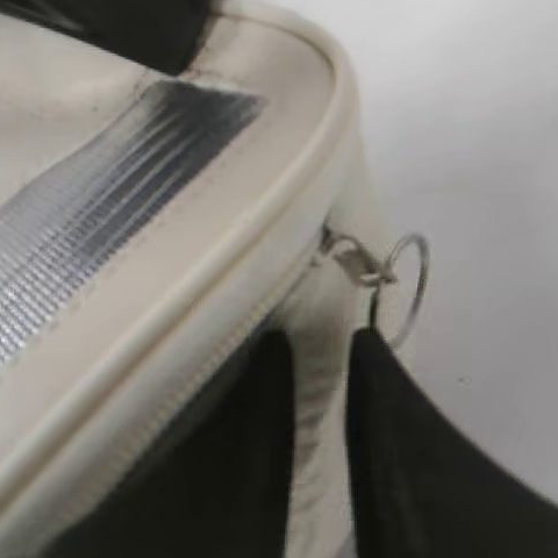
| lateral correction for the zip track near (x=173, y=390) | left 23 millimetres |
